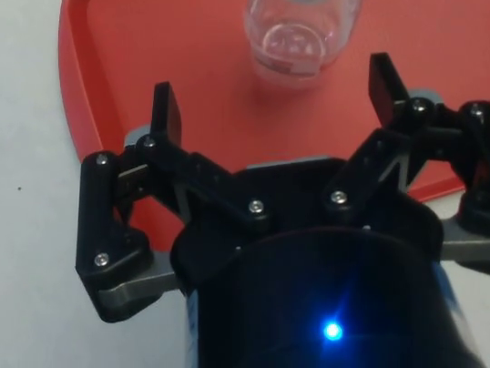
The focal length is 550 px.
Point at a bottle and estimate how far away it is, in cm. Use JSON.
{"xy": [303, 12], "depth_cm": 25.9}
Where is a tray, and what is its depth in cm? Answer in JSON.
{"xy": [121, 31], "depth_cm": 47.0}
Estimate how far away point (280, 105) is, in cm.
45.4
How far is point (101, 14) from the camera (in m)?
0.47
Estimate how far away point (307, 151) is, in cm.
45.2
